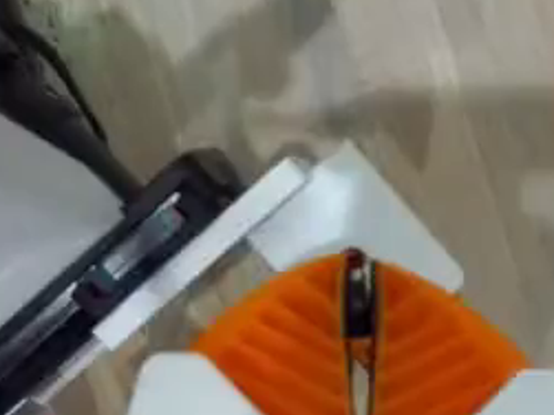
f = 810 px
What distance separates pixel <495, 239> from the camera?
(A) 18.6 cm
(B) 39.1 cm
B
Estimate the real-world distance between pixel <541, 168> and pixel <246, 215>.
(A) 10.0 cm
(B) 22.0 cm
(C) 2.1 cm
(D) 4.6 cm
B
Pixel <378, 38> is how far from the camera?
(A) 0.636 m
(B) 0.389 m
B
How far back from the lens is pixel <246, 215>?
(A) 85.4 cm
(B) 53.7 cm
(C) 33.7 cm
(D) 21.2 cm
D
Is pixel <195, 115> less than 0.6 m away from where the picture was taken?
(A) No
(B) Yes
B
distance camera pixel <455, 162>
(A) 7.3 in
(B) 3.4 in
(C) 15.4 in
C
